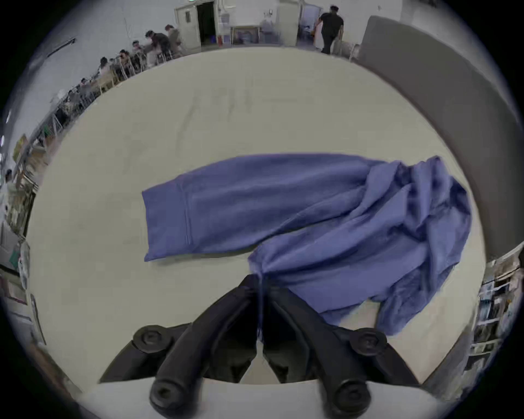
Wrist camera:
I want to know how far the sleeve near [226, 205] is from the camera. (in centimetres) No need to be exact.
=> Roughly 16 cm.
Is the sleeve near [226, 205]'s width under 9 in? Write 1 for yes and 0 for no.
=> 1
